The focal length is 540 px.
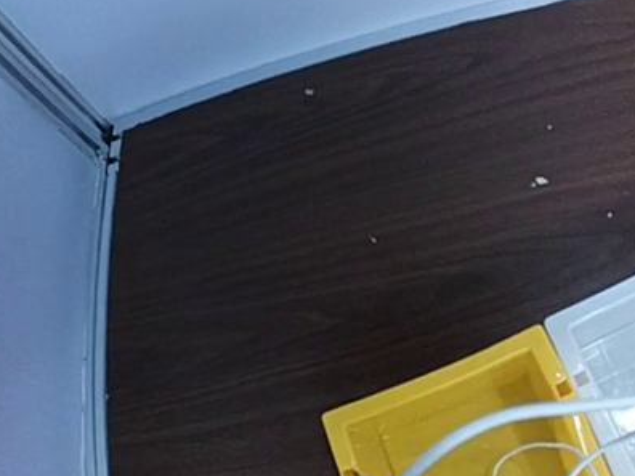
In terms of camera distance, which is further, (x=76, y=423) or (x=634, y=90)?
(x=76, y=423)

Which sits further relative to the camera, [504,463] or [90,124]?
[90,124]

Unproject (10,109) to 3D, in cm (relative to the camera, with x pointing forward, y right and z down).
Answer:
(44.0, -28.8, -11.5)

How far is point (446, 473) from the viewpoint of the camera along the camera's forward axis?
0.980 feet

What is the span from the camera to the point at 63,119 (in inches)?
19.98

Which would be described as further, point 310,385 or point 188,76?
point 188,76

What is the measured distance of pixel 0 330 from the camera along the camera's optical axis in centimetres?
37.8

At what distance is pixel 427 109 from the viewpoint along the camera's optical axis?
1.359 feet

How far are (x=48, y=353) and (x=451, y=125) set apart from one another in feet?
1.257

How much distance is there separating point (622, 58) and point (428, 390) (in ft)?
1.057

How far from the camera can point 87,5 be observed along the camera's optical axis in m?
0.420

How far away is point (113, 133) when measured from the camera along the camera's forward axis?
0.554 metres

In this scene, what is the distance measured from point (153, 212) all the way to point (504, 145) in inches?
11.81

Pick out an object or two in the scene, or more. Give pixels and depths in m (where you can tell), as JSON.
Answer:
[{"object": "white cable", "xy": [526, 411]}, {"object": "yellow bin", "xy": [444, 383], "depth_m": 0.249}]

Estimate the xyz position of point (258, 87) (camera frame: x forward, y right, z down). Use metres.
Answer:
(0.487, -0.056, -0.139)

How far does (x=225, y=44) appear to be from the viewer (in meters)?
0.484

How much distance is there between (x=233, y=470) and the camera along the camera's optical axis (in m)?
0.345

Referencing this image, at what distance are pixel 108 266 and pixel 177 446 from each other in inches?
6.90
